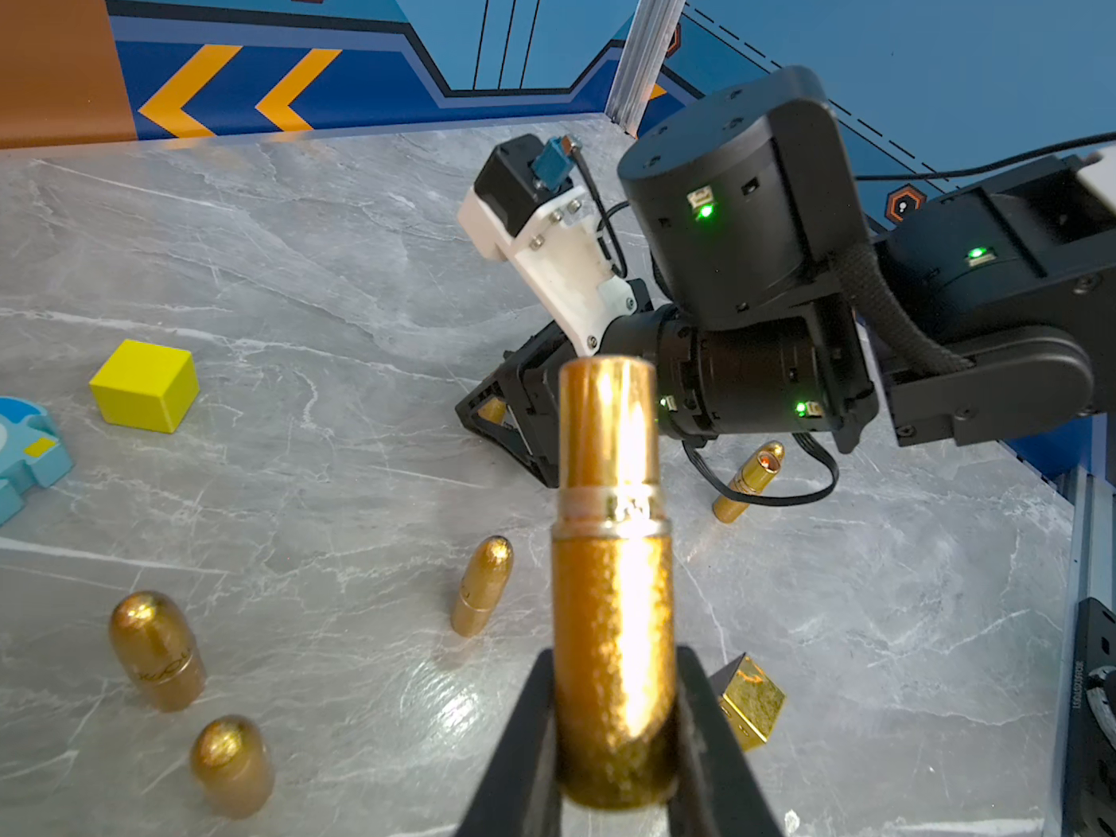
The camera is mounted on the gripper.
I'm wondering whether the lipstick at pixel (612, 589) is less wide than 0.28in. No
